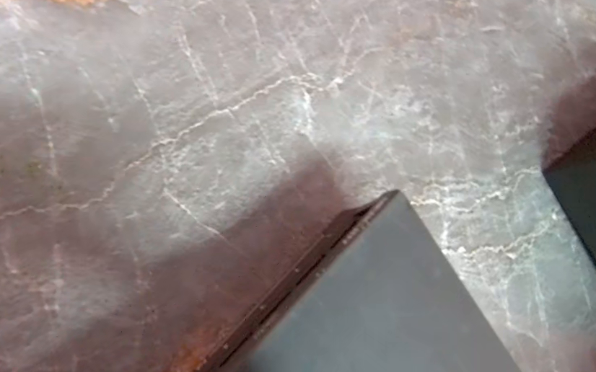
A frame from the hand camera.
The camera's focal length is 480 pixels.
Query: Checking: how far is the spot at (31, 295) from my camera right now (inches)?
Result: It's about 4.1 in away.
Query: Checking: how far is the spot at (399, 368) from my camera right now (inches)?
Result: It's about 5.2 in away.
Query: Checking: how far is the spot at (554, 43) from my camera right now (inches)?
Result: It's about 9.1 in away.
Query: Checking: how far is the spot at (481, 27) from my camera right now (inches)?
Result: It's about 8.2 in away.
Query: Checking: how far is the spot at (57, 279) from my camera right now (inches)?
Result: It's about 4.3 in away.
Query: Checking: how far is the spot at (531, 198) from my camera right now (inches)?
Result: It's about 8.2 in away.
